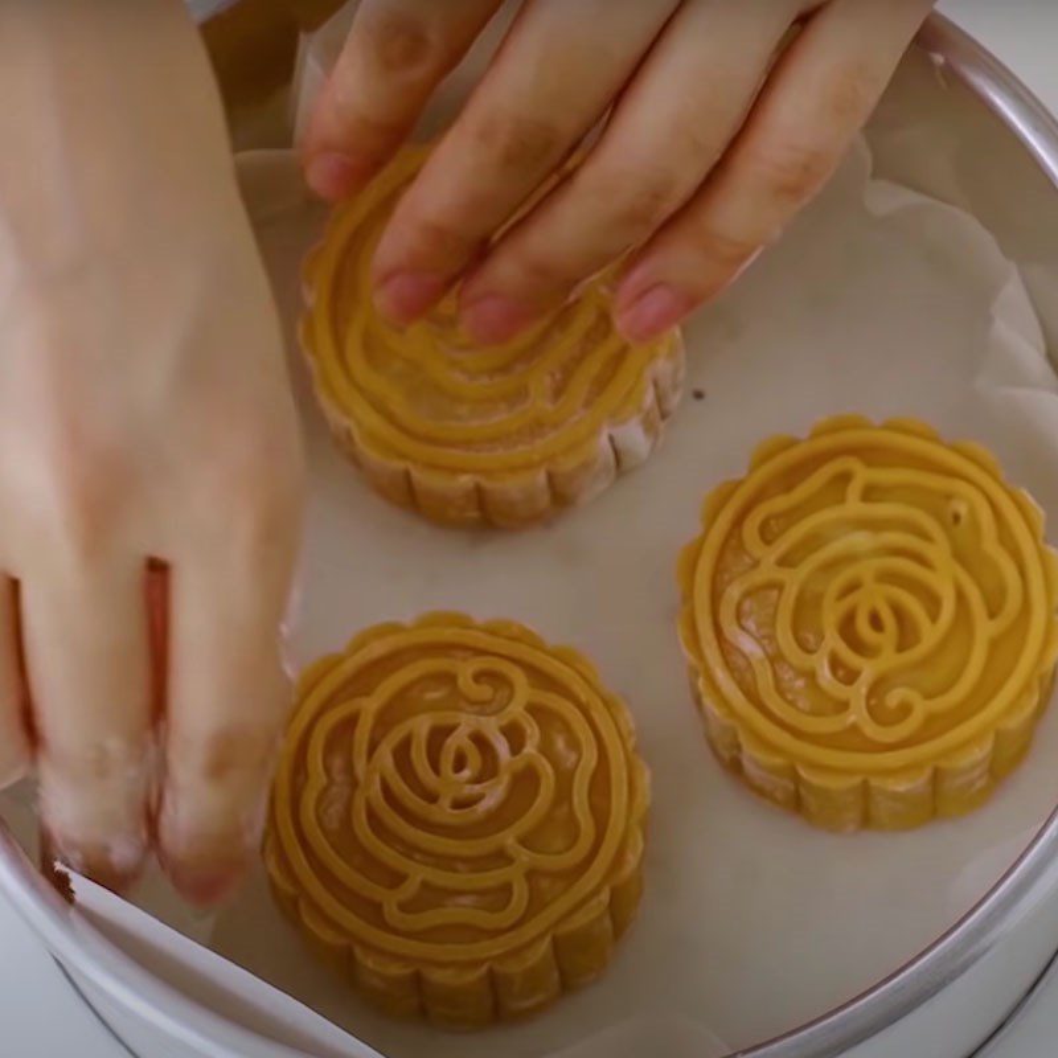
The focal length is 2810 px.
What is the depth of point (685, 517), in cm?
50.9
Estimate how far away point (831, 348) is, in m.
0.522
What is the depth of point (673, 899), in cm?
47.0
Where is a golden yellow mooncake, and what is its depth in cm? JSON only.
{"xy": [459, 820], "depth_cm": 45.9}
